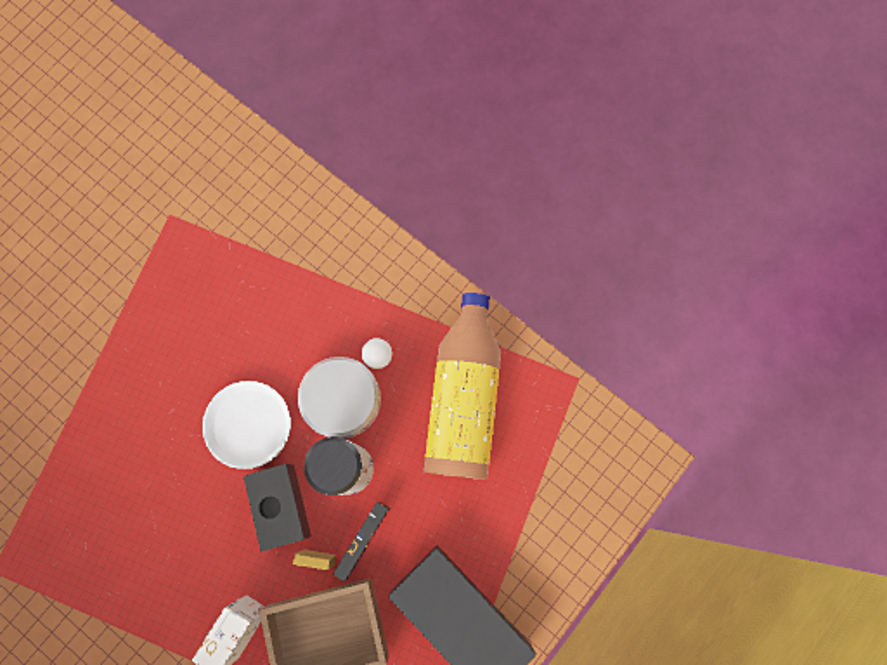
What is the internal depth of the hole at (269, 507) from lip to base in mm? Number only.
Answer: 17
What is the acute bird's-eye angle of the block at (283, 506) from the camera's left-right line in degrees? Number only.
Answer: 74
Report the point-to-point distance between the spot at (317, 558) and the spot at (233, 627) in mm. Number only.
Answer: 99
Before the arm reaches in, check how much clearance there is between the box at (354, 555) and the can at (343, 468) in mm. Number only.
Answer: 20
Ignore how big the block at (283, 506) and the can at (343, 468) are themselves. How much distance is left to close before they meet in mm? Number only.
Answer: 29
